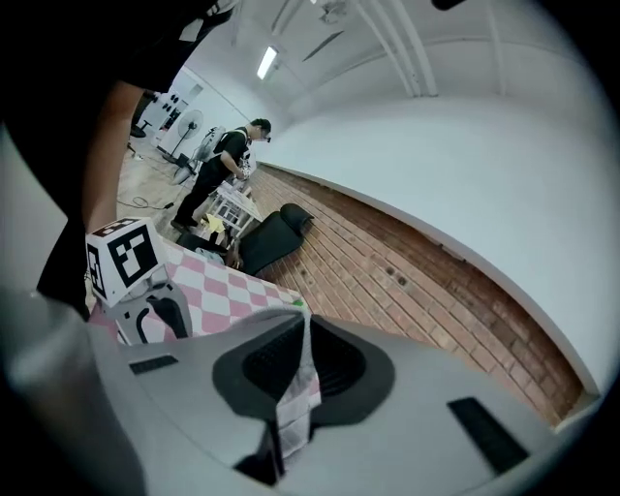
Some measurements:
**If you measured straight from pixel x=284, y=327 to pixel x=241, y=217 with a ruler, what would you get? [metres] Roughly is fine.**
1.78 m

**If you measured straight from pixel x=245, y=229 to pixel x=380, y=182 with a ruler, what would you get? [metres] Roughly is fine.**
1.49 m

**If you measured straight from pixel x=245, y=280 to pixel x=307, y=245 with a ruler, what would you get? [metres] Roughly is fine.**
0.55 m

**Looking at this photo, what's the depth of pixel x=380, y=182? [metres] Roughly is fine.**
0.72 m

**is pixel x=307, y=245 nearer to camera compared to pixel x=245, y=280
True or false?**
False

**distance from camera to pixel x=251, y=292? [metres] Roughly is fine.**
0.55 m

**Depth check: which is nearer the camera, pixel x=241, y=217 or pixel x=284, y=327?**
Pixel x=284, y=327

